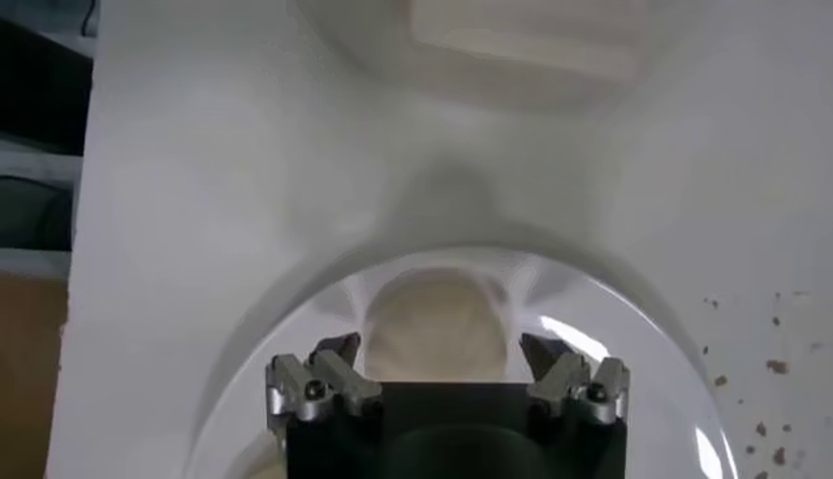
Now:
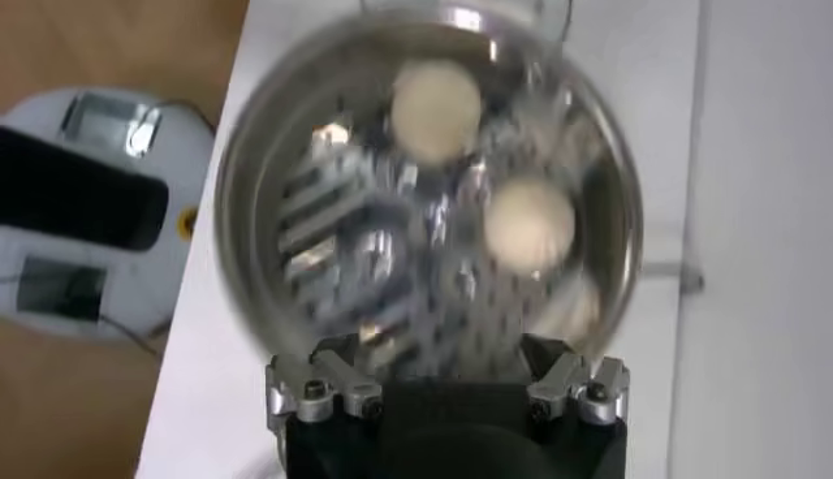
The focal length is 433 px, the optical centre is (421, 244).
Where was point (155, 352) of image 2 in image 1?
hidden
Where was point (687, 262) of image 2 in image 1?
out of view
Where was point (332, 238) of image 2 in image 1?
out of view
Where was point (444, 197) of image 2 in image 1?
out of view
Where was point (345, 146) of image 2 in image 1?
out of view
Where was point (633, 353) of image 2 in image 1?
out of view
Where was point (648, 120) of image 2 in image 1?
out of view
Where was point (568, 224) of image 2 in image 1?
out of view
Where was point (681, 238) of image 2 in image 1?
out of view
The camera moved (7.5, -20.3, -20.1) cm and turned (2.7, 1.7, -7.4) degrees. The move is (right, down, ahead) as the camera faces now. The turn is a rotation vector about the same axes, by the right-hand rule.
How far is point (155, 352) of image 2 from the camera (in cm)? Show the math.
Match in image 1: hidden, so can't triangulate
Estimated depth ≈ 114.6 cm
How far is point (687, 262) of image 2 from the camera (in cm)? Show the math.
Match in image 1: out of view, so can't triangulate
Estimated depth ≈ 54.0 cm
